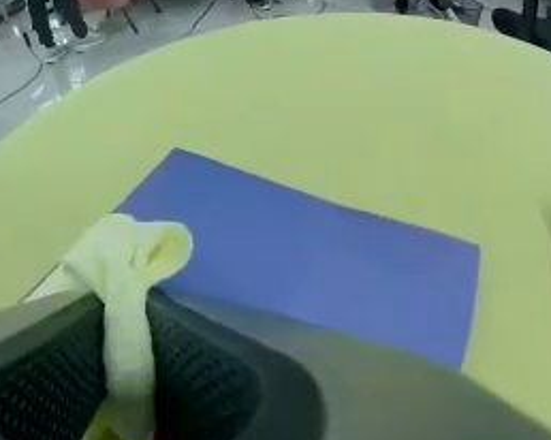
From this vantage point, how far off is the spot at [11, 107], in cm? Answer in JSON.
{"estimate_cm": 142.5}
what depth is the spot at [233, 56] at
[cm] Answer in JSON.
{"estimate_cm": 25.1}
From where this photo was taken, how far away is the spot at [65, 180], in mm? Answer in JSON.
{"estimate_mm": 157}
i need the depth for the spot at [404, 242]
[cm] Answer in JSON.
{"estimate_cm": 14.6}
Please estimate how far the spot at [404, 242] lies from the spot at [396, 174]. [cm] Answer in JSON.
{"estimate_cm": 5.2}
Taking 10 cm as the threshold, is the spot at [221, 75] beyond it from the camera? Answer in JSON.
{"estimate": true}
